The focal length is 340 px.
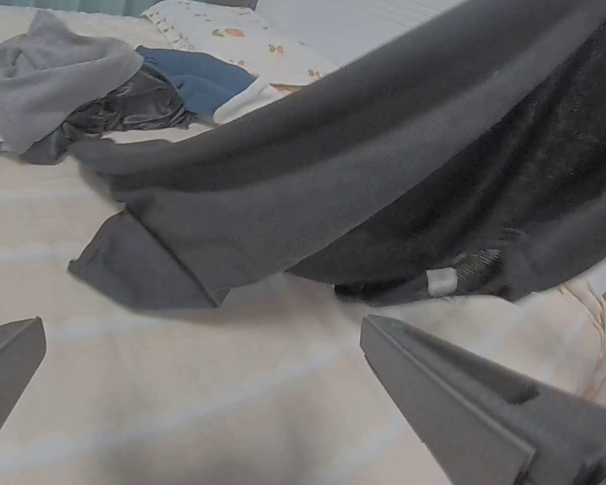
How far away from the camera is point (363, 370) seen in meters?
0.29

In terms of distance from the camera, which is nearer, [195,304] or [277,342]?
[195,304]

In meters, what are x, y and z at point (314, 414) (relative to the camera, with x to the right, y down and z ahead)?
(0.012, 0.122, 0.247)

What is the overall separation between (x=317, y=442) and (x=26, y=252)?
26.1cm

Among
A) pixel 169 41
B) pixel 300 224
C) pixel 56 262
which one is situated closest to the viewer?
pixel 300 224

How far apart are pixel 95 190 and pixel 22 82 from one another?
0.468 ft

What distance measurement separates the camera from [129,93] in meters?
0.38

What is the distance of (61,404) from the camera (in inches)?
6.80

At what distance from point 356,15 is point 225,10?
0.51 metres

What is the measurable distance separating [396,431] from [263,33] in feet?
2.78

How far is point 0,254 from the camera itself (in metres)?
0.21

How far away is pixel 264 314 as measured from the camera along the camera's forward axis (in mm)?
295

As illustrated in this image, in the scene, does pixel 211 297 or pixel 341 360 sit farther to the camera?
pixel 341 360

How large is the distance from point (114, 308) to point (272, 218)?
144mm

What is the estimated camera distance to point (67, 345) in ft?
0.65

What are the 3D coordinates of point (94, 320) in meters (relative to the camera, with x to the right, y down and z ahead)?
(-0.144, 0.063, 0.222)

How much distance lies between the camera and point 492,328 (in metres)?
0.40

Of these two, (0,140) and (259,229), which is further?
(0,140)

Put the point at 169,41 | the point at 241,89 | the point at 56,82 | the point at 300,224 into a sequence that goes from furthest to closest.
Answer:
the point at 169,41 → the point at 241,89 → the point at 56,82 → the point at 300,224

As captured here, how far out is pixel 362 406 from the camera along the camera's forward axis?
267 millimetres

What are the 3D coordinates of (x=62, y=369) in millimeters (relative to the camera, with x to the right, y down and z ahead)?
(-145, 91, 186)

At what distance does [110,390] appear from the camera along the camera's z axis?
0.20m

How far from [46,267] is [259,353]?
179 mm
